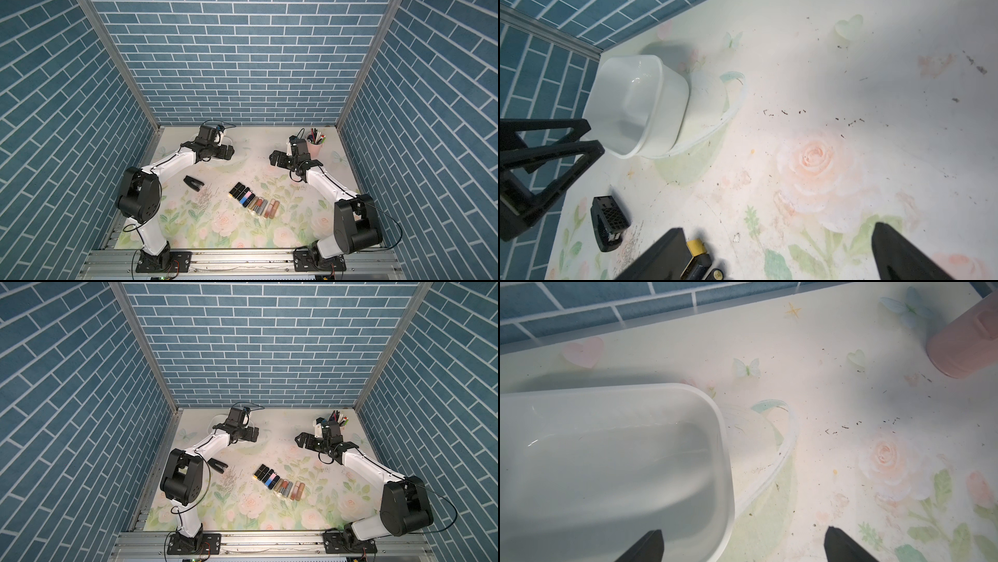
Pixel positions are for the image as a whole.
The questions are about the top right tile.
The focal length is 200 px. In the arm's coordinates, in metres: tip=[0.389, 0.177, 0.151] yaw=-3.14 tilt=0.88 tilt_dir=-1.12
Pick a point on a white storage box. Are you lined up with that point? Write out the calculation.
White storage box: at (672, 110)
Where the gripper would land if lowered straight down: (835, 209)
Gap right in the picture ≈ -0.254 m
Gap up in the picture ≈ 0.136 m
Picture right, in the arm's axes = (cos(yaw), sin(yaw)) = (cos(-3.14), sin(-3.14)) = (-1.000, -0.002)
Picture up, in the arm's axes = (-sin(yaw), cos(yaw)) = (0.002, -1.000)
Move = gap right × picture right + gap up × picture up = -0.254 × (-1.000, -0.002) + 0.136 × (0.002, -1.000) = (0.254, -0.135) m
New position = tip + move = (0.389, 0.177) + (0.254, -0.135) = (0.643, 0.042) m
Length of the move = √(0.254² + (-0.135)²) = 0.288 m
Lined up (within 0.02 m)? 0.288 ≥ 0.02, so no
